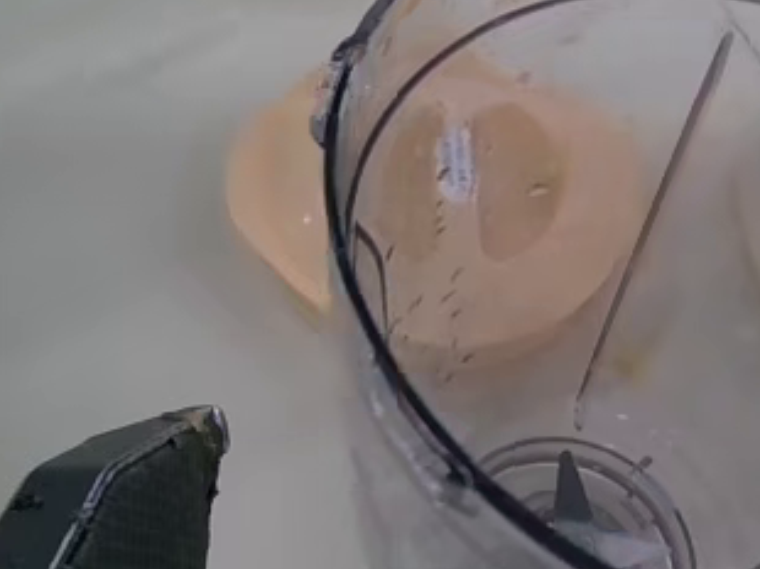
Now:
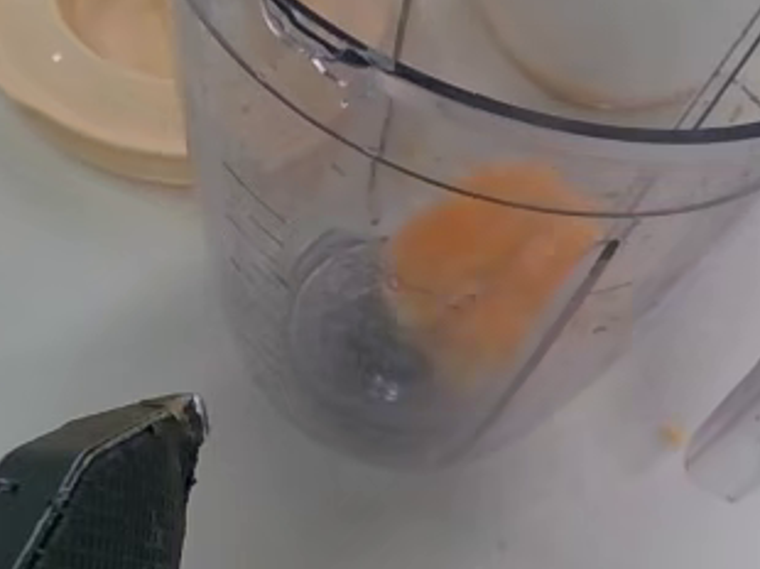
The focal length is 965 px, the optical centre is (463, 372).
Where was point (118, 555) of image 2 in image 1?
on the gripper
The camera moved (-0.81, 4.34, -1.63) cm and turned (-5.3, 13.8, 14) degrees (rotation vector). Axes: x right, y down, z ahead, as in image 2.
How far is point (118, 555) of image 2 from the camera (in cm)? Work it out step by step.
In image 1: it moves with the camera, so can't triangulate
Depth by eye ≈ 7.6 cm
